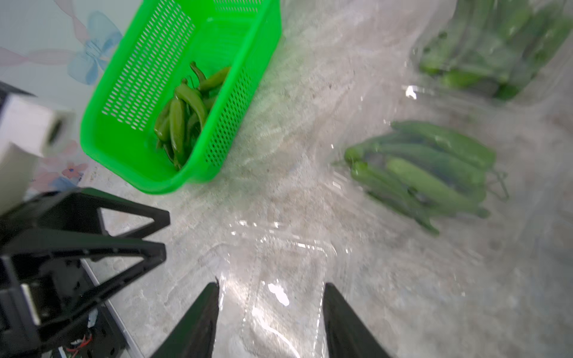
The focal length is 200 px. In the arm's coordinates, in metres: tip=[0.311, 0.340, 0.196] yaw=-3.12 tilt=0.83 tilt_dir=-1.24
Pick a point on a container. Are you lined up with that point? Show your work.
Container: pixel (484, 245)
Where the gripper would land, going straight down: (319, 266)
Gap right in the picture ≈ 0.175 m
Gap up in the picture ≈ 0.025 m
Picture right, in the arm's axes = (cos(yaw), sin(yaw)) = (cos(-3.12), sin(-3.12)) = (-1.000, -0.022)
Picture up, in the arm's axes = (-sin(yaw), cos(yaw)) = (0.022, -1.000)
Move = gap right * picture right + gap up * picture up = 0.175 * (-1.000, -0.022) + 0.025 * (0.022, -1.000) = (-0.174, -0.029) m
Goal = tip + move = (0.311, 0.340) + (-0.174, -0.029) = (0.137, 0.311) m
Distance to move = sqrt((-0.174)^2 + (-0.029)^2) = 0.176 m
Lined up (within 0.02 m)? 0.176 >= 0.02, so no
